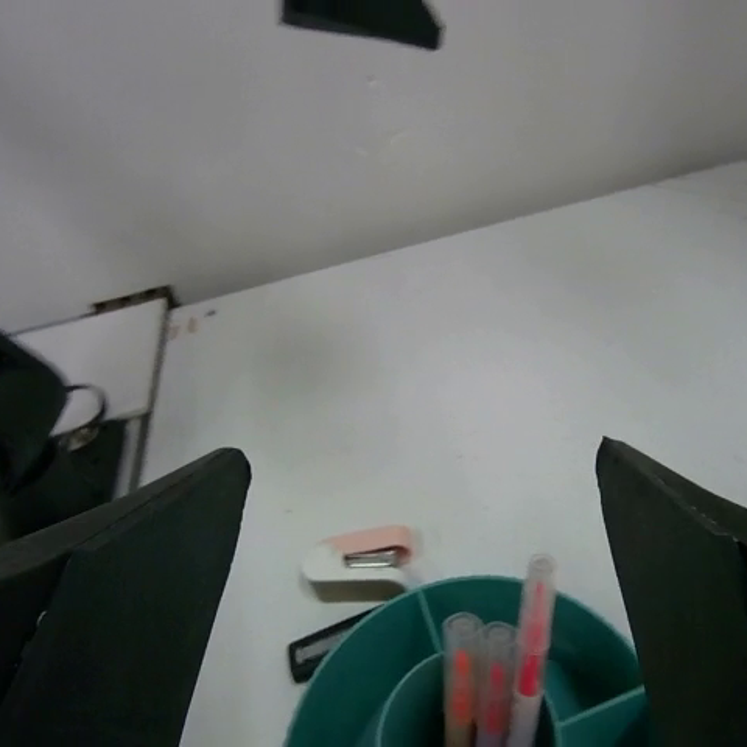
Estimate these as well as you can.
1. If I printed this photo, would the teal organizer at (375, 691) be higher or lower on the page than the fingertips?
lower
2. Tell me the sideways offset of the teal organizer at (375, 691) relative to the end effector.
2.6 cm to the left
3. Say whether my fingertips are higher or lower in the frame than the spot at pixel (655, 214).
lower
